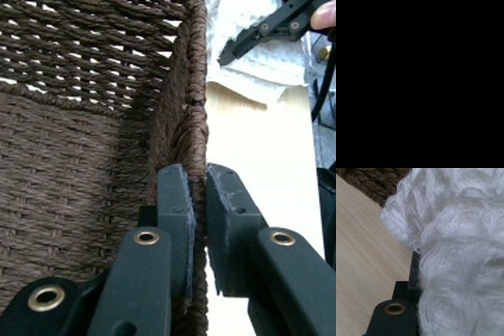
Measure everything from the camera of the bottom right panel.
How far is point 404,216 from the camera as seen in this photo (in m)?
0.089

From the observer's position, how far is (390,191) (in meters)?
0.162

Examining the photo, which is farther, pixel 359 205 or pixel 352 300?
pixel 359 205

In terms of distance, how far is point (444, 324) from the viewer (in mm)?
67

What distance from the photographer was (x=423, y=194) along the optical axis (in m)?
0.079

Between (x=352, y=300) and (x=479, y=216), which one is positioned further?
(x=352, y=300)

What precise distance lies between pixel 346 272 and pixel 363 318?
29mm

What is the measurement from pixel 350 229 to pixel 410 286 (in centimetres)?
9.4

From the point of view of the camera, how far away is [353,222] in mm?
171

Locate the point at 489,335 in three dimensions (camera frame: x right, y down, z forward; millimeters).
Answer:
(17, 20, 64)

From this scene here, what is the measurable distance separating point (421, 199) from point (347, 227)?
10.1 centimetres

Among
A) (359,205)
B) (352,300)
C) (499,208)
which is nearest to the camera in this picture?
(499,208)

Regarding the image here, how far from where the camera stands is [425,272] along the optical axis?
0.075 metres

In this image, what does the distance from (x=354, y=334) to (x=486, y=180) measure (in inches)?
4.26

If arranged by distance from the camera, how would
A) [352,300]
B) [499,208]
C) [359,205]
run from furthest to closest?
1. [359,205]
2. [352,300]
3. [499,208]

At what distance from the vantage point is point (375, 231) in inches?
6.66

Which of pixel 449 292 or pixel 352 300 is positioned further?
pixel 352 300

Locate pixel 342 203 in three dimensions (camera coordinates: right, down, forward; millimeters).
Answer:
(-51, -32, 176)

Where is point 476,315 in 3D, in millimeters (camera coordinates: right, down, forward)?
(14, 16, 65)

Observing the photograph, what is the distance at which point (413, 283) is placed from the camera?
0.286 feet

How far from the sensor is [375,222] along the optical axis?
0.172 meters
